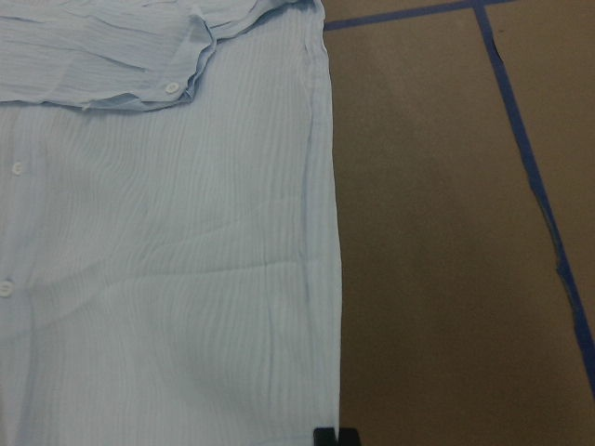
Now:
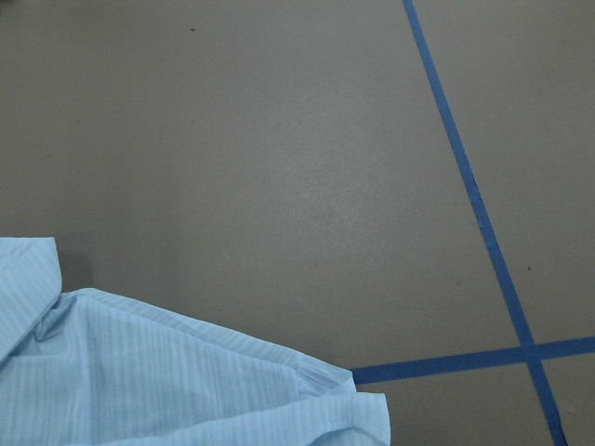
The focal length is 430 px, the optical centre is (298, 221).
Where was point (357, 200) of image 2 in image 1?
out of view
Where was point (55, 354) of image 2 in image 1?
[164, 21]
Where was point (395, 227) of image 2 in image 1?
out of view
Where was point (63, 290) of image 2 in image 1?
out of view
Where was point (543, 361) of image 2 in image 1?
[486, 6]
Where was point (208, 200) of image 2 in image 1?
out of view
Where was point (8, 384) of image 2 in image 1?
[139, 37]
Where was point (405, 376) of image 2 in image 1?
[384, 20]
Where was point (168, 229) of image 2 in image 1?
out of view
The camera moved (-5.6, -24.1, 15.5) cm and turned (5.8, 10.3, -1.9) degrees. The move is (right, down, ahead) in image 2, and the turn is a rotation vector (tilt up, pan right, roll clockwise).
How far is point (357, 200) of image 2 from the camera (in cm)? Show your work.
Match in image 1: out of view, so can't triangulate
Estimated depth ≈ 32.6 cm
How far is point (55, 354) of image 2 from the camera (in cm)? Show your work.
Match in image 1: (164, 21)
Lens distortion: small
Corrected for the turn = (164, 21) rotated by (-5.8, -10.3, 1.9) degrees = (88, 54)
Parallax in y = 54 − 354 = -300 px
Pixels from centre = 54 − 221 = -167 px
Depth = (focal length × move down − pixels from centre × move ahead) ÷ parallax = (430 × (-24.1) − (-167) × 15.5) ÷ (-300) = (-10363 − (-2588.5)) ÷ (-300) = -7774.5 ÷ (-300) = 25.9 cm
